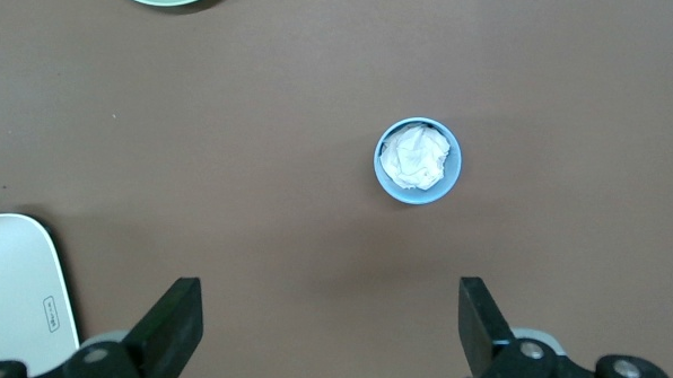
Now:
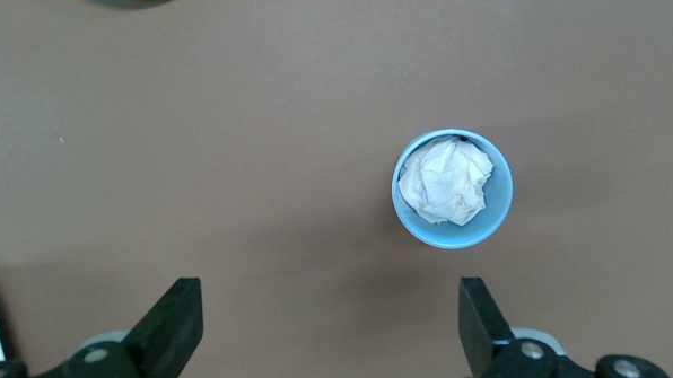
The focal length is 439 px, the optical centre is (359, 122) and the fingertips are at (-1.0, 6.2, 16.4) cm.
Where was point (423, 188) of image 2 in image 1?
[398, 162]
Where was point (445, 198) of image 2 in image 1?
[414, 169]
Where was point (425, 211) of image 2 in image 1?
[399, 179]
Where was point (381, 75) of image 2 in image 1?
[370, 74]
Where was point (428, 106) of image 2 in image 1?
[406, 101]
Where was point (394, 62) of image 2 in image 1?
[381, 65]
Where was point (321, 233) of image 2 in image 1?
[318, 196]
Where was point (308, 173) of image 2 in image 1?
[310, 149]
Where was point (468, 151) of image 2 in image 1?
[432, 135]
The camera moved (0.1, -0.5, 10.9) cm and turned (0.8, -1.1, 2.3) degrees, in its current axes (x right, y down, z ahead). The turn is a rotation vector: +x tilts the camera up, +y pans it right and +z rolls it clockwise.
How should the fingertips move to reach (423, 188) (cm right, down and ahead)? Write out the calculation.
Same point in image 1: (398, 162)
Lens distortion: small
Without the rotation = (398, 162) rotated by (-0.8, 1.1, -2.3) degrees = (408, 166)
Parallax in y = 166 − 188 = -22 px
Pixels from centre = 166 − 122 = 44 px
Depth = (focal length × move down − pixels from centre × move ahead) ÷ parallax = (439 × (-0.5) − 44 × 10.9) ÷ (-22) = (-219.5 − 479.6) ÷ (-22) = -699.1 ÷ (-22) = 31.8 cm
Right of the camera = (x − centre x) × depth ÷ focal length = (423 − 359) × 31.8 ÷ 439 = 4.6 cm
Down from the camera = (y − centre y) × depth ÷ focal length = (188 − 122) × 31.8 ÷ 439 = 4.8 cm
Offset = (right, down, depth) − fingertips = (4.6, 4.8, 31.8) − (-1.0, 6.2, 16.4) = (5.6, -1.4, 15.4) cm
Between the fingers? no
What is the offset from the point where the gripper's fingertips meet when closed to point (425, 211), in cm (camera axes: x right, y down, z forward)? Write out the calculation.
Same point in image 1: (399, 179)
Lens distortion: small
Without the rotation = (399, 179) rotated by (-0.8, 1.1, -2.3) degrees = (410, 184)
Parallax in y = 184 − 211 = -27 px
Pixels from centre = 184 − 122 = 62 px
Depth = (focal length × move down − pixels from centre × move ahead) ÷ parallax = (439 × (-0.5) − 62 × 10.9) ÷ (-27) = (-219.5 − 675.8) ÷ (-27) = -895.3 ÷ (-27) = 33.2 cm
Right of the camera = (x − centre x) × depth ÷ focal length = (425 − 359) × 33.2 ÷ 439 = 5.0 cm
Down from the camera = (y − centre y) × depth ÷ focal length = (211 − 122) × 33.2 ÷ 439 = 6.7 cm
Offset = (right, down, depth) − fingertips = (5.0, 6.7, 33.2) − (-1.0, 6.2, 16.4) = (6.0, 0.5, 16.8) cm
Between the fingers? no
